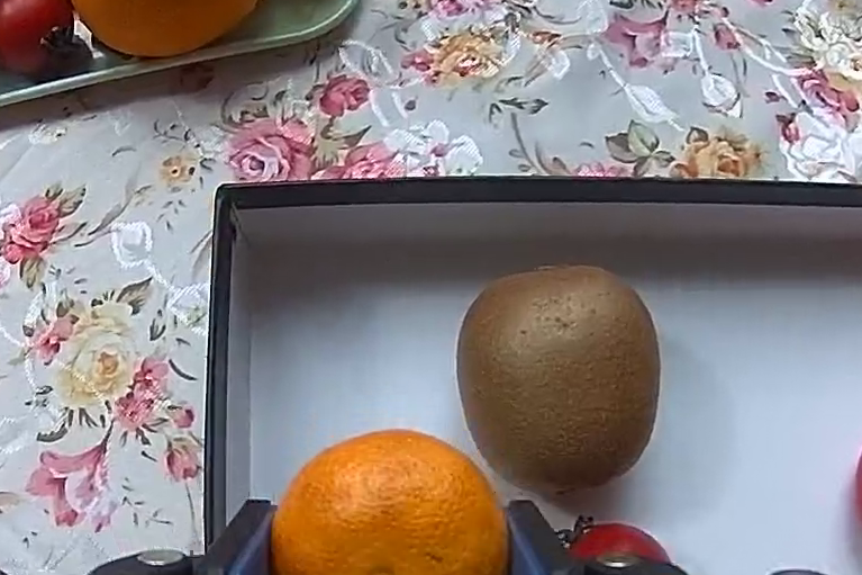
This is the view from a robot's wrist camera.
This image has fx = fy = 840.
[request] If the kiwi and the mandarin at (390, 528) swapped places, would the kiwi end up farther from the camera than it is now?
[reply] No
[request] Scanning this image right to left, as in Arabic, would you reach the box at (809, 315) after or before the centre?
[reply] Before
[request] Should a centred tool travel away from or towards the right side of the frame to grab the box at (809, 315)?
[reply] Towards
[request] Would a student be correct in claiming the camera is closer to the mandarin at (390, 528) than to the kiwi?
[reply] Yes
